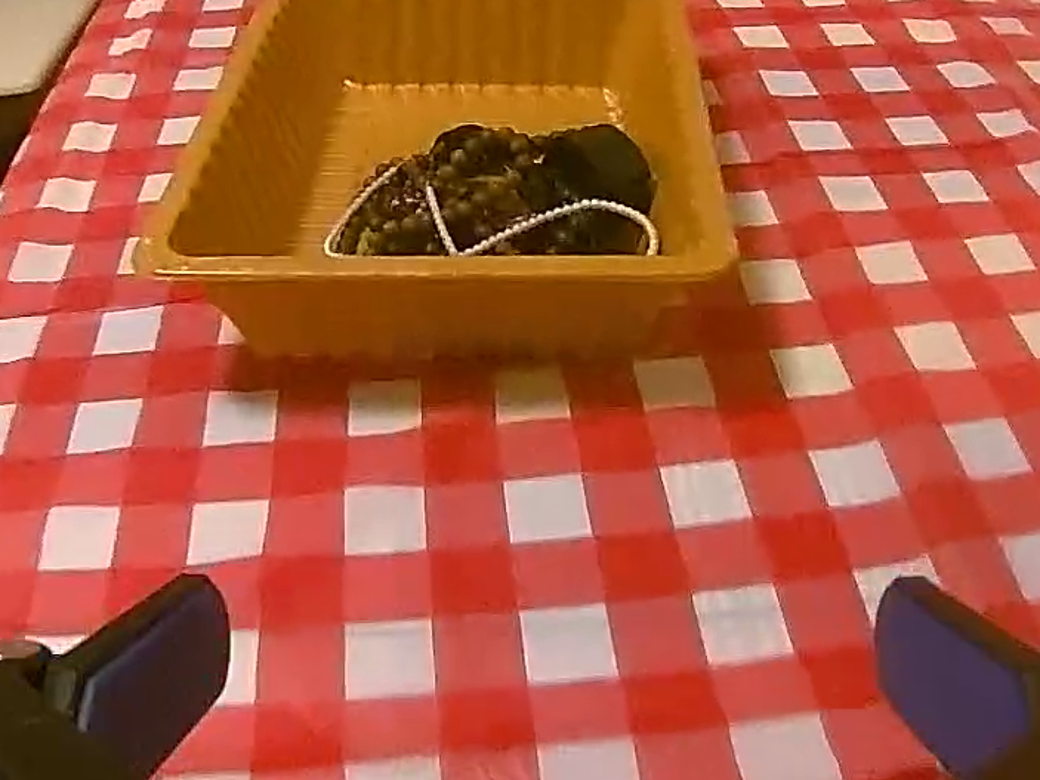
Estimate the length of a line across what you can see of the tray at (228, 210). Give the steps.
Physical size: about 21.1 cm
Edge pixels: (174, 173), (715, 159)
Size in the image = sqrt((715 - 174)^2 + (173 - 159)^2) = 541 px
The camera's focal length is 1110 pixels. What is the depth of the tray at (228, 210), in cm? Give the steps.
Depth = focal length * physical size / size in the image = 1110 * 21.1 / 541 = 43.3 cm
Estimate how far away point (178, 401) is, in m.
0.404
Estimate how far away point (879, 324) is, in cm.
43.1
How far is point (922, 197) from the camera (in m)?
0.500
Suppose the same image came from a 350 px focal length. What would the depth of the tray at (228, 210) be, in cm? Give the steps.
Depth = focal length * physical size / size in the image = 350 * 21.1 / 541 = 13.7 cm
